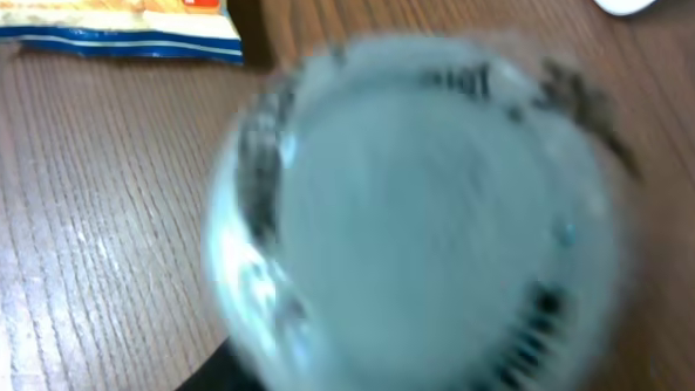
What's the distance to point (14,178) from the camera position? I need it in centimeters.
roughly 19 centimeters
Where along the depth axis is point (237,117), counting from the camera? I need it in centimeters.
roughly 20 centimeters
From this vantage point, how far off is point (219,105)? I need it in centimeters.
roughly 20 centimeters
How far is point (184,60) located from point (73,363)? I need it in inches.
roughly 6 inches
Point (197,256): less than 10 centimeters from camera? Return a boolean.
false
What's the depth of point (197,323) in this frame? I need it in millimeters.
roughly 186 millimeters
